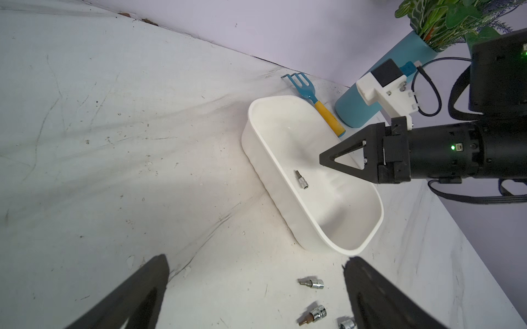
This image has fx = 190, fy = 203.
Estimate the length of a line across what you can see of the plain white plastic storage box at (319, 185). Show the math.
Physical span ≈ 24.5 cm
Edges: (266, 98), (359, 252)
Span in pixels = sqrt((359 - 266)^2 + (252 - 98)^2) = 180 px
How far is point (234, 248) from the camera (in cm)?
23.1
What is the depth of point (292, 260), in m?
0.255
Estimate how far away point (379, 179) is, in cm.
20.7
